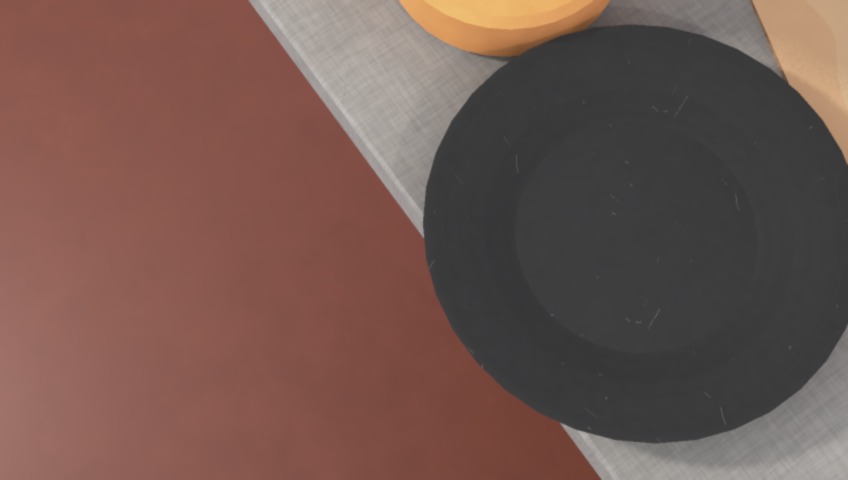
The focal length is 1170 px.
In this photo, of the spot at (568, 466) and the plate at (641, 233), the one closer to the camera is the plate at (641, 233).
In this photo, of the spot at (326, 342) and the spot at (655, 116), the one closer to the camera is the spot at (655, 116).
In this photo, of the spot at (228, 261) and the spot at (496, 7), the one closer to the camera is the spot at (496, 7).
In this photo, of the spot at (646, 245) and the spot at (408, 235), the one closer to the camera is the spot at (646, 245).
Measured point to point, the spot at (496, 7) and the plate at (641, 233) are 0.119 meters apart.
